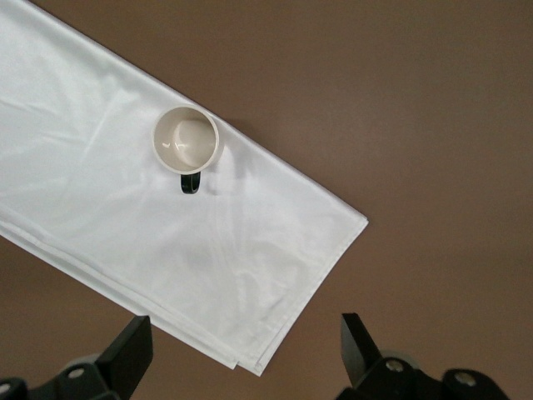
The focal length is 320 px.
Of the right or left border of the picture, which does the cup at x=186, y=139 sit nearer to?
Left

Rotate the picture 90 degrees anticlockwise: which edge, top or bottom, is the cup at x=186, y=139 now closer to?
Bottom

